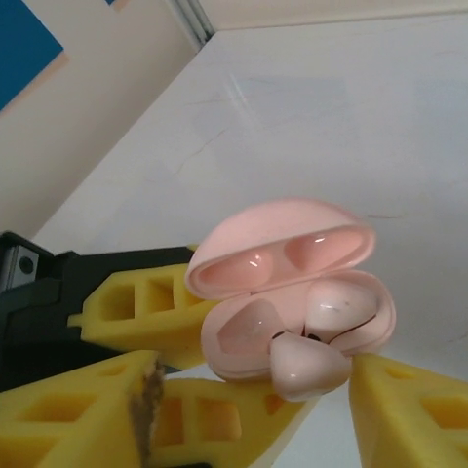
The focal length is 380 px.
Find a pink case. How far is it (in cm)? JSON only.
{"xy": [285, 255], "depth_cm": 9.1}
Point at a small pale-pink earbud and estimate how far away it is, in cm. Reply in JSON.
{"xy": [308, 368], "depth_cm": 7.8}
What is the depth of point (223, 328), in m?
0.09
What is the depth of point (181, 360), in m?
0.11
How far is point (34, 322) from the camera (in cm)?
10.3
